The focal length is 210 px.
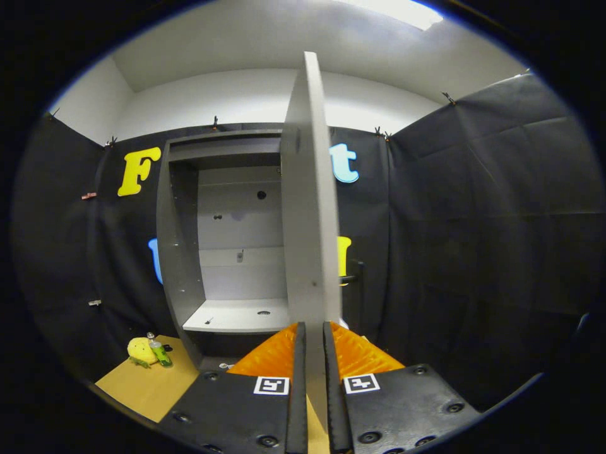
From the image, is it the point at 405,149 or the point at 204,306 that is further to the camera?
the point at 405,149

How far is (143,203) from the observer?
77.9 centimetres

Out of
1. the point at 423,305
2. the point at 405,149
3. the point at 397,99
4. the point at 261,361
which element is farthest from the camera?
the point at 397,99

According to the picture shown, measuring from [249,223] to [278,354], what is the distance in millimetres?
693

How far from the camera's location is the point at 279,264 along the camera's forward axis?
2.500 feet

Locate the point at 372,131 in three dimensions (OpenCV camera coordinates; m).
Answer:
(0.428, -0.696, 1.121)

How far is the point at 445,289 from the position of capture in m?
0.691

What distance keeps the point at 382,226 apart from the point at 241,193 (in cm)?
74.6

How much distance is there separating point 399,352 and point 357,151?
133.2 centimetres

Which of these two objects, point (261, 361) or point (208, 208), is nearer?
point (261, 361)

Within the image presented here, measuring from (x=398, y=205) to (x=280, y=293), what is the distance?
78.3 cm

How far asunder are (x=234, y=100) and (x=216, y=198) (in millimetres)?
820

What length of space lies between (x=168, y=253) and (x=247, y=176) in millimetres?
444

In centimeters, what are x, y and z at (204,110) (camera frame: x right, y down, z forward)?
(-60.4, -81.1, 95.4)

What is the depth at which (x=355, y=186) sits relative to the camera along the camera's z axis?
104.4cm

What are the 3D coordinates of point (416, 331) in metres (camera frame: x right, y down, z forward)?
(0.567, 0.597, 0.795)

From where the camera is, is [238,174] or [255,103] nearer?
[238,174]

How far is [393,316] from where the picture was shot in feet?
3.210

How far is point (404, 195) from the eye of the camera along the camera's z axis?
97.6 centimetres

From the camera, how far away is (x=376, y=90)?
1234 mm

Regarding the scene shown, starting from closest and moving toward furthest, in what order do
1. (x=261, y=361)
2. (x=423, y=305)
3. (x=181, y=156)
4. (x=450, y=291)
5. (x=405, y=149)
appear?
1. (x=261, y=361)
2. (x=181, y=156)
3. (x=450, y=291)
4. (x=423, y=305)
5. (x=405, y=149)

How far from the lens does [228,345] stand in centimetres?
61.5

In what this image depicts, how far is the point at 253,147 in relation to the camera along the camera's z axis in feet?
1.666
